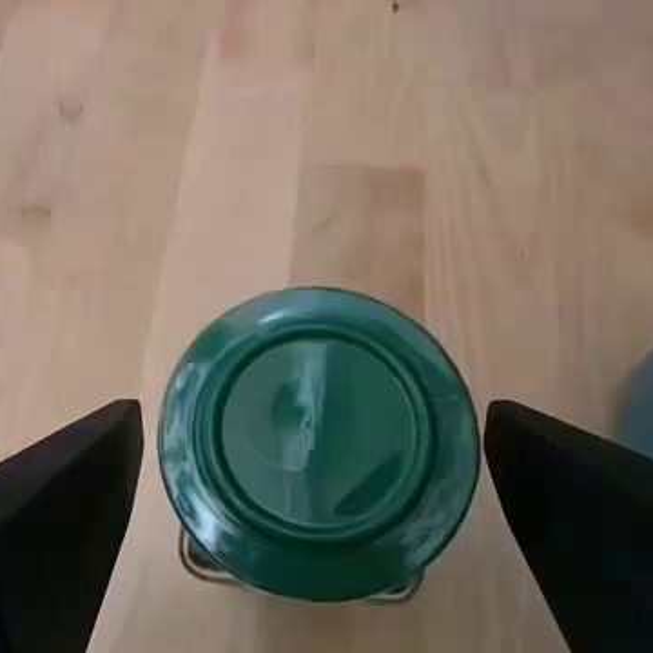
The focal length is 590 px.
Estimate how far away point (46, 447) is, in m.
0.083
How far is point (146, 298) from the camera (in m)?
0.209
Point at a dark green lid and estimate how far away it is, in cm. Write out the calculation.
Pixel: (318, 432)
Endpoints: (156, 444), (479, 444)
Apparent size = 479 - 156 = 323 px
Real size ≈ 4.4 cm
Distance from the camera = focal length · real size / apparent size = 590 · 4.4 / 323 = 8.0 cm
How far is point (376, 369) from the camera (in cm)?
8.4
